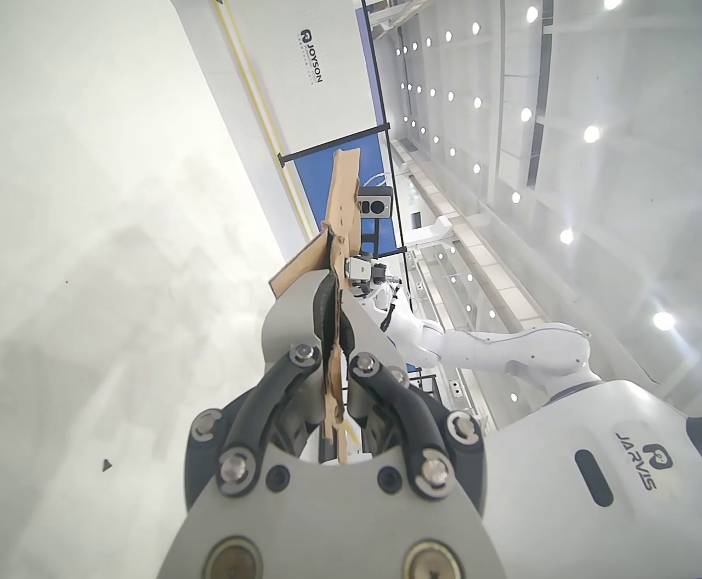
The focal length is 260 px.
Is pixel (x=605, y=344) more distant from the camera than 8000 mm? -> Nope.
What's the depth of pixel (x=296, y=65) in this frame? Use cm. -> 222.6 cm.
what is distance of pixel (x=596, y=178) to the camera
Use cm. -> 341.0 cm.
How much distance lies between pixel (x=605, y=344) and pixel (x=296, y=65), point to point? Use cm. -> 544.0 cm.
